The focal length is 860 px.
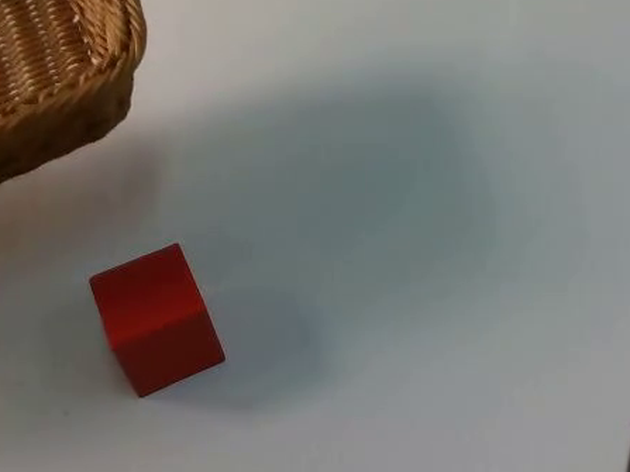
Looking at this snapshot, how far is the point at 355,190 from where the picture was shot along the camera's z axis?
21.23 inches

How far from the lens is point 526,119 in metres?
0.56

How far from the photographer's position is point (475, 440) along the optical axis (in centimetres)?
41.6

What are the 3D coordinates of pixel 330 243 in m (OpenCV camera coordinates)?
(0.009, 0.004, 0.513)

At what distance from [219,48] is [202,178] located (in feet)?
0.46

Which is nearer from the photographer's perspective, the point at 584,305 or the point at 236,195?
the point at 584,305

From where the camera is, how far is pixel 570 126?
554 mm

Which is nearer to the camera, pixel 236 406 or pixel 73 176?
pixel 236 406

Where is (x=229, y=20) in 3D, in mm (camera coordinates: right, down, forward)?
(-67, -169, 678)

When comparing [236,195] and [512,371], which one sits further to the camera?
[236,195]

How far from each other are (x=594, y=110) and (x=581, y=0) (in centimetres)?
12.6

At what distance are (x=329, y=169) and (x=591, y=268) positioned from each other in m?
0.18

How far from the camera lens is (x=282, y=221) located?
52.9cm

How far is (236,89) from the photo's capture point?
0.62m

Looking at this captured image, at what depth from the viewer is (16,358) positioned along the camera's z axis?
48.7 cm

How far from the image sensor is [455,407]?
42.9 cm

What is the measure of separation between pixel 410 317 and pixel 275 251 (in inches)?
3.74

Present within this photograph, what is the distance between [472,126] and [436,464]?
0.799 ft

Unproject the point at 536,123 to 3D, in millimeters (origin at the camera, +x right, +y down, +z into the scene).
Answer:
(146, -74, 559)

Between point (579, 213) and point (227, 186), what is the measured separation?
22.0 centimetres

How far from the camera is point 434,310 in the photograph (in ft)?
1.54
